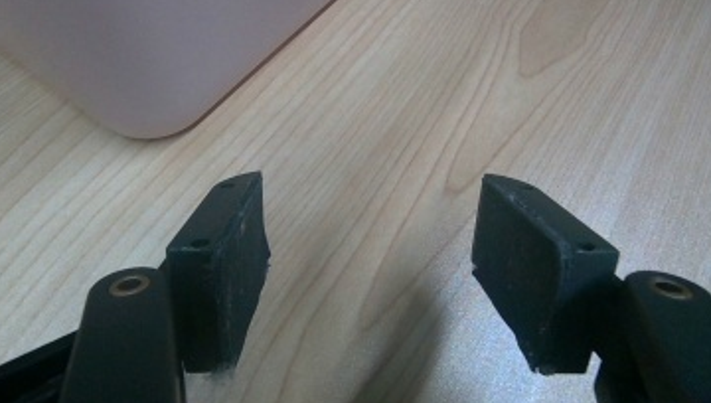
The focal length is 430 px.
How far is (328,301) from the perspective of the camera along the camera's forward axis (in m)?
0.119

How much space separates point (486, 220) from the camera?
0.315ft

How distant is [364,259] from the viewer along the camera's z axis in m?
0.126

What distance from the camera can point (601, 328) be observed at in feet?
0.240

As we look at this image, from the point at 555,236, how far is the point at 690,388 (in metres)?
0.028

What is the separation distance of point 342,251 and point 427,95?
66mm

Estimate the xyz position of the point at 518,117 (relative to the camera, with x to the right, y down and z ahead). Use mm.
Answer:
(57, -29, 152)

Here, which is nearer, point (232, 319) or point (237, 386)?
point (232, 319)

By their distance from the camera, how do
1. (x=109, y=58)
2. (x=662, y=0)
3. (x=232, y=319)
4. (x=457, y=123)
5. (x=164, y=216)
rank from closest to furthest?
(x=232, y=319) < (x=109, y=58) < (x=164, y=216) < (x=457, y=123) < (x=662, y=0)

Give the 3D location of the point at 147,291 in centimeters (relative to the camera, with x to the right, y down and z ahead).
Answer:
(-3.2, 1.4, 6.5)

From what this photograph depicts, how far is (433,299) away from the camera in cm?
12.2

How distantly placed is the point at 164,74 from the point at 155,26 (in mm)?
16

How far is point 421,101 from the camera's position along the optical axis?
153 mm

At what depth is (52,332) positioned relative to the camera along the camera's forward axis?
110 millimetres

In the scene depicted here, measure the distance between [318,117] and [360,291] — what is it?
6.2cm

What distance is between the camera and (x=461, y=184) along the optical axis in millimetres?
139

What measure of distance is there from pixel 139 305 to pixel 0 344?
81 mm

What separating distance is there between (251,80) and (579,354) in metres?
0.129

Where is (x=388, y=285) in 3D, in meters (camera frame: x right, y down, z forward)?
(0.009, 0.024, 0.123)

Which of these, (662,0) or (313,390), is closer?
(313,390)

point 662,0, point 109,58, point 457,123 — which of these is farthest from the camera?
point 662,0

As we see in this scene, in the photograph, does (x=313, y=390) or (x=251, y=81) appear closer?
(x=313, y=390)

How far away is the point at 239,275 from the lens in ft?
0.263
